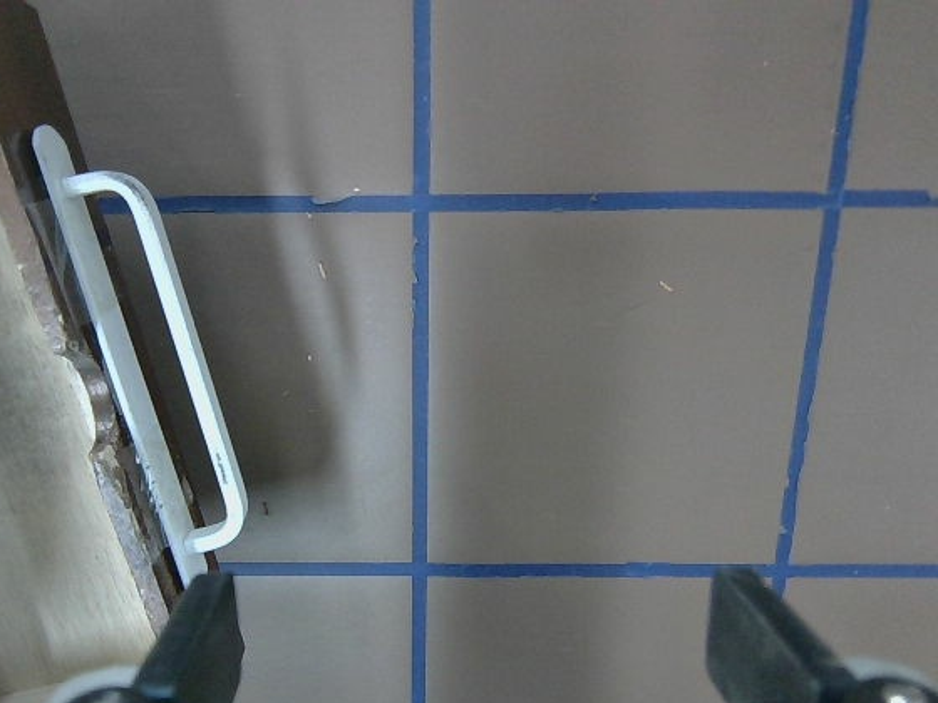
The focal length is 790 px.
estimated width of the handle seen at (69, 188) = 3.8 centimetres
the handle seen at (69, 188) real-world length = 16.4 centimetres
lens-to-handle seen at (69, 188) distance = 30.5 centimetres
